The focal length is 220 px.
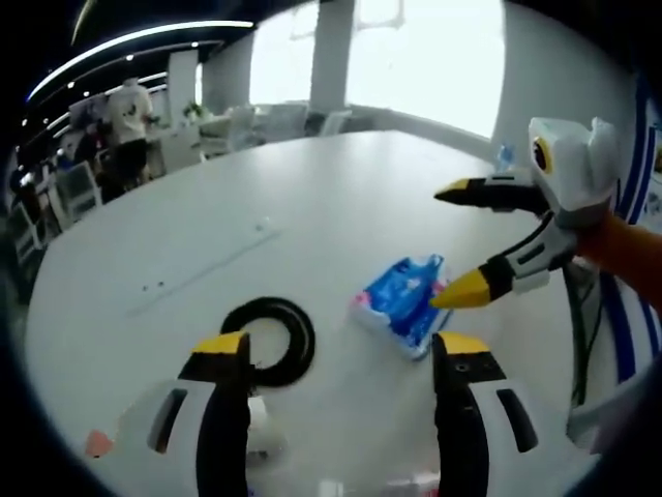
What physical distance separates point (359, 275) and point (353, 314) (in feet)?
0.216

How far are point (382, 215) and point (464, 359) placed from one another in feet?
1.270

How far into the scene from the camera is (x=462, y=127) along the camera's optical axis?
1.648m

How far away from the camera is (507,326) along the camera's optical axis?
0.234 metres

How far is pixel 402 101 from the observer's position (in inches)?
75.47

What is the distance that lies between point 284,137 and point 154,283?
230.4 centimetres

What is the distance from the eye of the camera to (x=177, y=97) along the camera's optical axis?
3.027 metres

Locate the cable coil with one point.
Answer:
(271, 340)

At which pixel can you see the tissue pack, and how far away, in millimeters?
(403, 300), 229 millimeters

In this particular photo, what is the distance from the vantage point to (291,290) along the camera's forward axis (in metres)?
0.274

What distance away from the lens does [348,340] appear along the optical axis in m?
0.224

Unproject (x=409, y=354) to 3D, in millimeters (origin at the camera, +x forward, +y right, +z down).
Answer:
(204, 74, 118)

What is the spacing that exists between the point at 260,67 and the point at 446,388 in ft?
14.839

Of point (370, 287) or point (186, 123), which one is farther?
point (186, 123)

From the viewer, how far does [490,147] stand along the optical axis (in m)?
1.517

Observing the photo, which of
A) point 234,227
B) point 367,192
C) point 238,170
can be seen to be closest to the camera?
point 234,227

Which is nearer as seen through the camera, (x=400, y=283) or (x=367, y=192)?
(x=400, y=283)

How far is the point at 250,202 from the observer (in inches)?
17.69

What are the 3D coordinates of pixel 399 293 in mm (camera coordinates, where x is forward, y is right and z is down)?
(260, 74, 62)
